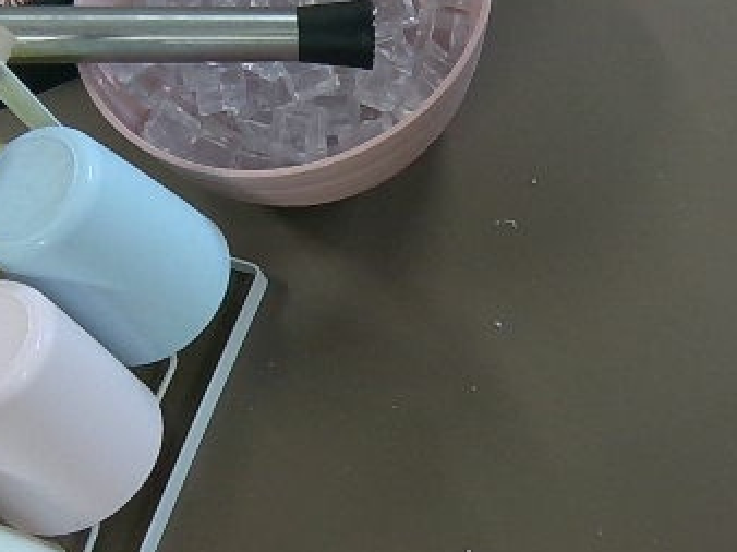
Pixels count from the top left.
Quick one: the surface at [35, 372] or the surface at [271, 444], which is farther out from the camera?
surface at [271, 444]

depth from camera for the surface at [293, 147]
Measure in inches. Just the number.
19.6

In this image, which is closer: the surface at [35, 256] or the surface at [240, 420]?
surface at [35, 256]

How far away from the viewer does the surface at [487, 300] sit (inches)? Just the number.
19.6

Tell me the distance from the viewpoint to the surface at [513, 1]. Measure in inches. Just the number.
22.4

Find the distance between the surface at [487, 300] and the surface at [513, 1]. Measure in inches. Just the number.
7.1

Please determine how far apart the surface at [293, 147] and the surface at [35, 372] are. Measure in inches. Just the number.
7.5

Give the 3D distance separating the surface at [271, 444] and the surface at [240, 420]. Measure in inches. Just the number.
0.8

